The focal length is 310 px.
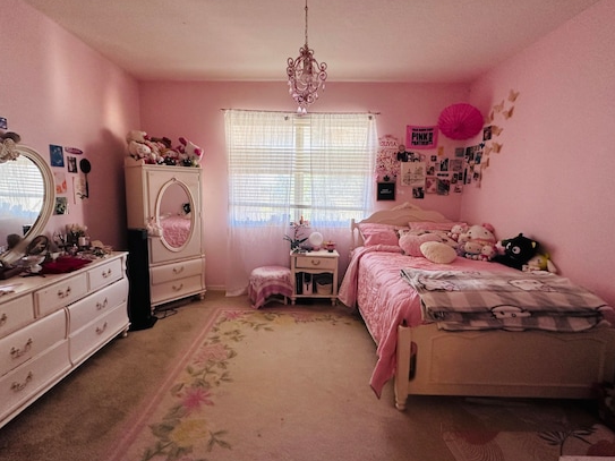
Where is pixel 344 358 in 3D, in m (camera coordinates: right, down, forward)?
(0.29, 1.00, 2.47)

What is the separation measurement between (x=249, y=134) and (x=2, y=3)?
2.14 m

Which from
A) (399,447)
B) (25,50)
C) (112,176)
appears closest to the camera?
(399,447)

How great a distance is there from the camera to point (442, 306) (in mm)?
1779

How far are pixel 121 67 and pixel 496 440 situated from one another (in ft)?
14.2

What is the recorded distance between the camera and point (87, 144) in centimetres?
273

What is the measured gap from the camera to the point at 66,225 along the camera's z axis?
2.50 m

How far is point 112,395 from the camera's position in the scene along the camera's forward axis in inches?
76.8

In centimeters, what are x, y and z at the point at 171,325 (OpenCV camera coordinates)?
(-129, 90, 293)

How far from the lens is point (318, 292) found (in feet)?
11.5

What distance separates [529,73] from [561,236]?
4.62 feet

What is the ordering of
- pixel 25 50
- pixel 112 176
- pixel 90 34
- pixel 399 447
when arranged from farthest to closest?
1. pixel 112 176
2. pixel 90 34
3. pixel 25 50
4. pixel 399 447

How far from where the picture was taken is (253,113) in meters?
3.55

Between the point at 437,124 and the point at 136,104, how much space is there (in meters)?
3.50

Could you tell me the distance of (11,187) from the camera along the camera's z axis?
199 cm

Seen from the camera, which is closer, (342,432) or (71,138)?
(342,432)

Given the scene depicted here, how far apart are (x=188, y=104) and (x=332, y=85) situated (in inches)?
67.2

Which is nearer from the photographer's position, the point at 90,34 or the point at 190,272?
the point at 90,34

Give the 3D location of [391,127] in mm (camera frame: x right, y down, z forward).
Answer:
(980, -1217, 3636)

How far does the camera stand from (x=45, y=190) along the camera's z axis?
224 centimetres

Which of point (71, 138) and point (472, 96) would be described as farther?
point (472, 96)

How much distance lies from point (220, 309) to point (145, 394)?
1.38 metres

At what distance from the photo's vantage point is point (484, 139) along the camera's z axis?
10.8ft
